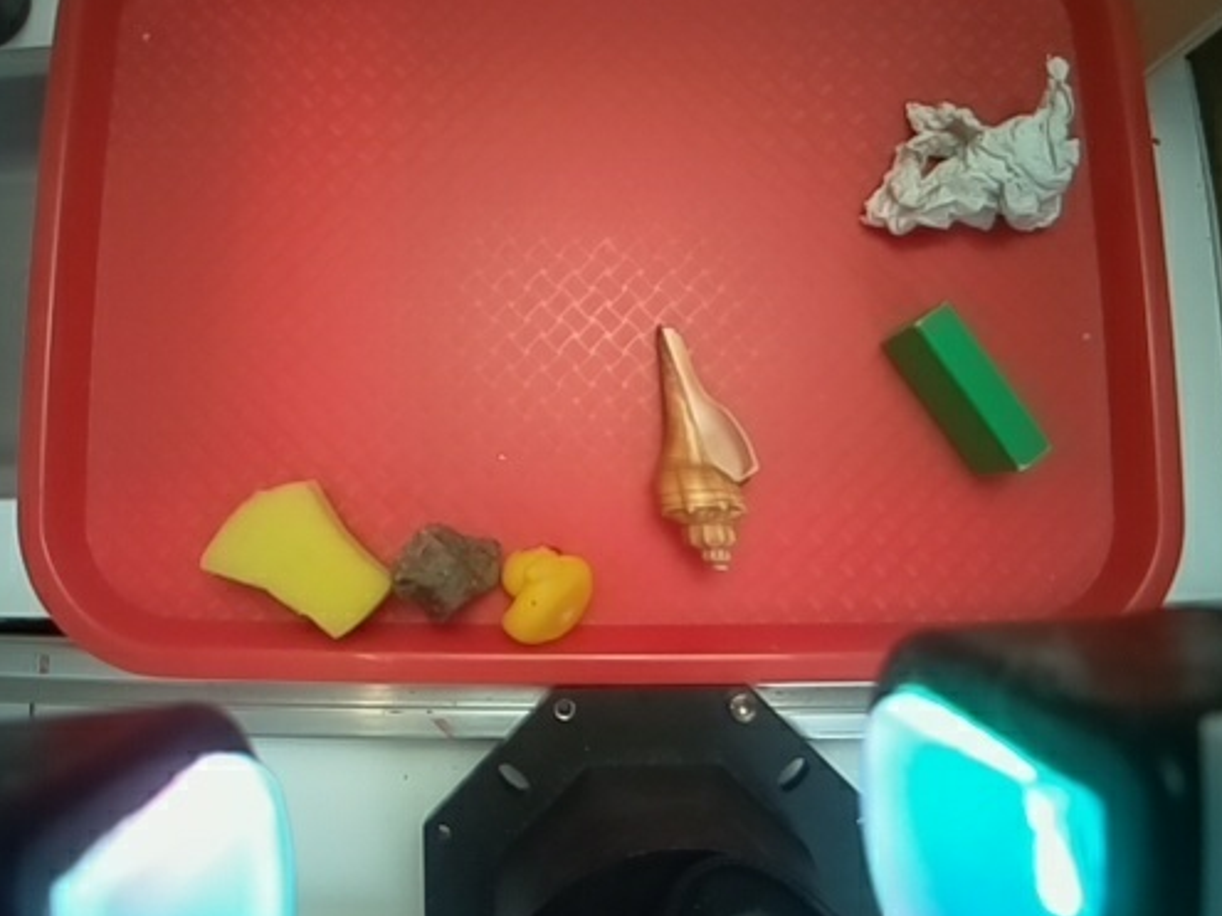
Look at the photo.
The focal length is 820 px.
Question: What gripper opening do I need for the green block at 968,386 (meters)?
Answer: Looks like 0.029 meters.

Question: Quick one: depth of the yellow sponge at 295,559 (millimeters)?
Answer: The yellow sponge at 295,559 sits about 266 millimeters away.

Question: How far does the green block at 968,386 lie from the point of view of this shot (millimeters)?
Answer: 260 millimeters, roughly.

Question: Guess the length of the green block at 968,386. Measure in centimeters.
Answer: Probably 5.9 centimeters.

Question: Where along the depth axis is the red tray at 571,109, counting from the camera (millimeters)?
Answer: It's 295 millimeters away.

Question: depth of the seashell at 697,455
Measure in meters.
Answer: I'd estimate 0.264 meters.

